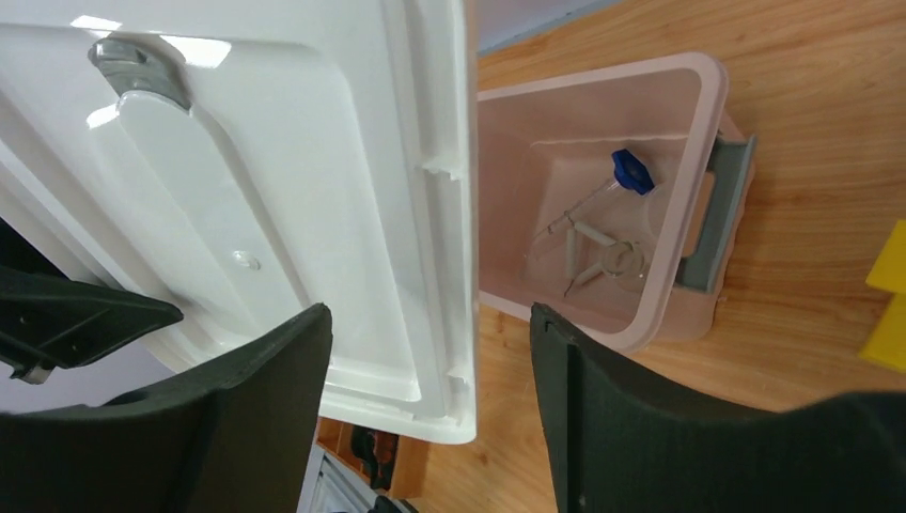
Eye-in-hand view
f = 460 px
<question>Suppose the grey handle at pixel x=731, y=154 were placed in the white lid's spot. Would it appear larger in the camera image than it does now?</question>
<answer>Yes</answer>
<question>After the wrist spins the camera half a turn around its viewing axis, where would the grey handle be relative to the white lid: right or left?</question>
<answer>Left</answer>
<question>Compared with the grey handle, does the white lid need the focus ring turned more toward infinity?</question>
<answer>No</answer>
<question>To carry something from the white lid over to the grey handle, which direction in the camera image does the arm travel, right or left?</question>
<answer>Right</answer>
<question>From the viewpoint of someone looking out from the camera, is the pale pink plastic bin at pixel x=643, y=106 on their right or left?</question>
<answer>Right</answer>
<question>Would a leftward sideways sweep of the gripper, in the camera's view, be the direction that could clip the blue clip?</question>
<answer>No</answer>
